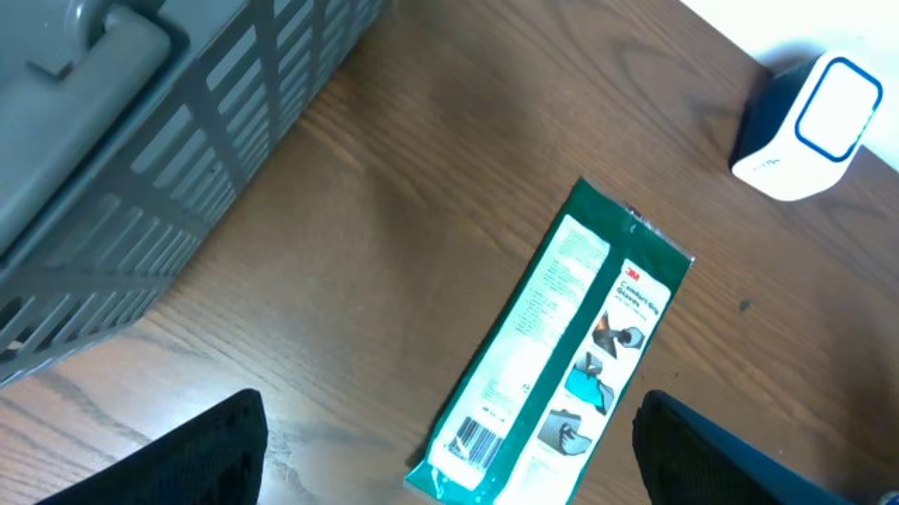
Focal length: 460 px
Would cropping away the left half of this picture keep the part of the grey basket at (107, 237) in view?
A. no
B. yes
A
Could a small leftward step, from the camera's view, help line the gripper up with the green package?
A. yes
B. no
B
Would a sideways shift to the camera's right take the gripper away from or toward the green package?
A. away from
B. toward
B
